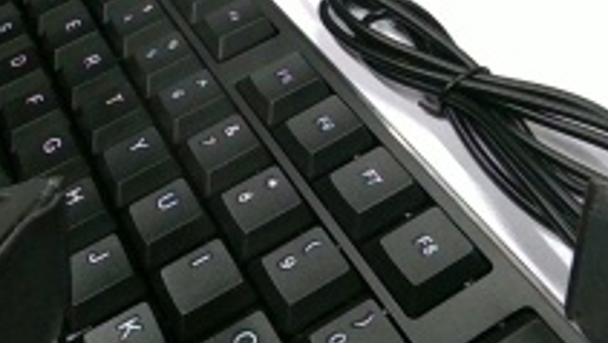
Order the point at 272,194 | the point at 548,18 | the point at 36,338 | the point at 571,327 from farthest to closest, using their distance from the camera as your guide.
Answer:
the point at 548,18 > the point at 272,194 > the point at 571,327 > the point at 36,338

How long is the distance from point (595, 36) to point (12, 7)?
17.7 cm

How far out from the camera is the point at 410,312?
12.1 cm

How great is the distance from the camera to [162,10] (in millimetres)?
182

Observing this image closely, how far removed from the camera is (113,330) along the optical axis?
0.122 m

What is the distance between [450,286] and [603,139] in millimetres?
58

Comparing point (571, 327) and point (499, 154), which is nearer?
point (571, 327)

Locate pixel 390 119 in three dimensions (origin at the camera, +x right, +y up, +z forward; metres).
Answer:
(0.023, 0.014, 0.175)

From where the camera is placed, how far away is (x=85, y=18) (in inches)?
7.23

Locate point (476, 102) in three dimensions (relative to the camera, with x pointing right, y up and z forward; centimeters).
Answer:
(4.4, 1.8, 16.4)

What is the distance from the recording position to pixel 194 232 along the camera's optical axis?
0.134 metres

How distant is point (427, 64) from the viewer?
0.558 feet

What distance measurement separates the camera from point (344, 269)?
0.404 ft

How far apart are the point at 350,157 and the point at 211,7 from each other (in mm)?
69

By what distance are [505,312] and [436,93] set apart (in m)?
0.066

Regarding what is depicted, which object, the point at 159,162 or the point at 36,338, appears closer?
the point at 36,338

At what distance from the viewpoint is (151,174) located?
0.145 meters

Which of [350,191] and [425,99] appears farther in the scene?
[425,99]

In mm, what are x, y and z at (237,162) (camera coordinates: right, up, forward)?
(-15, 2, 143)

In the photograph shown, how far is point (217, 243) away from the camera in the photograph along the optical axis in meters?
0.131

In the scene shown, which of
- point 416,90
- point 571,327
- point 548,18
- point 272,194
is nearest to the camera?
point 571,327

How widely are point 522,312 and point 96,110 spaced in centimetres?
11.1

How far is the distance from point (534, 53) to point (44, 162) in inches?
5.42
